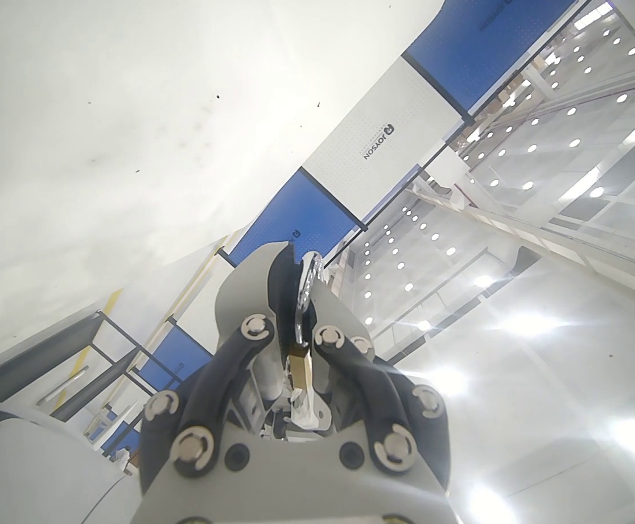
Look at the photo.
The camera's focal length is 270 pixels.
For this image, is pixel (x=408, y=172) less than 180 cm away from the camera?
no
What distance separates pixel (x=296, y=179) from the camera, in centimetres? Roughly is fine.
approximately 323 cm
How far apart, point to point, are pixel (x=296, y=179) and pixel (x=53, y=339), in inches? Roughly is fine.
approximately 104 in
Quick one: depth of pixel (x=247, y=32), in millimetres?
approximately 160 mm
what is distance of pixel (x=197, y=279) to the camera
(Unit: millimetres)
approximately 3937 mm
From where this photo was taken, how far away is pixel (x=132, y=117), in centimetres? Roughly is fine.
approximately 14 cm
